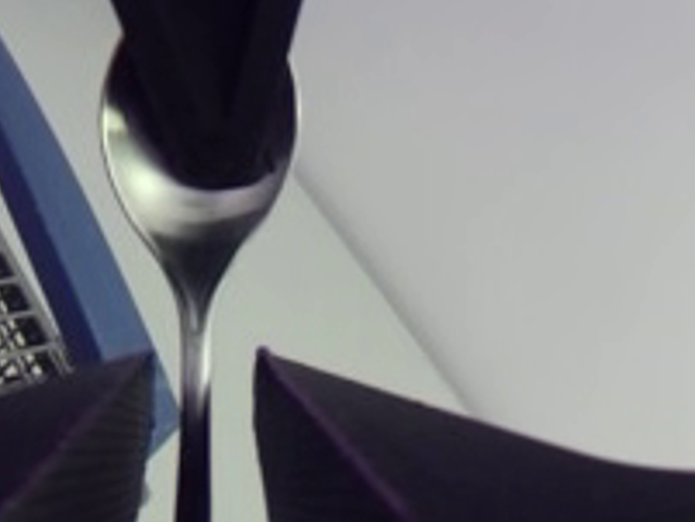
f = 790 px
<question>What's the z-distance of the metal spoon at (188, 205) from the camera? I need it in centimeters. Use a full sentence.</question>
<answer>The metal spoon at (188, 205) is at a depth of 11.3 centimeters.</answer>
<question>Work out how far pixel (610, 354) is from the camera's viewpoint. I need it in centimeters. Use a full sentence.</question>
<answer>Relative to the camera, pixel (610, 354) sits at a depth of 71.8 centimeters.</answer>
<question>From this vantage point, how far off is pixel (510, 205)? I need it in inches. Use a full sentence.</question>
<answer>The range from the camera to pixel (510, 205) is 29.2 inches.</answer>
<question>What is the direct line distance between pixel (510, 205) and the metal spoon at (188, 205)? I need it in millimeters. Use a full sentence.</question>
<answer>Between pixel (510, 205) and the metal spoon at (188, 205), the distance is 654 millimeters.</answer>
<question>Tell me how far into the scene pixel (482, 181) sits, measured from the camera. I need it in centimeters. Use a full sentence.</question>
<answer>Pixel (482, 181) has a depth from the camera of 74.8 centimeters.</answer>
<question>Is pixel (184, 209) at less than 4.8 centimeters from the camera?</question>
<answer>no</answer>
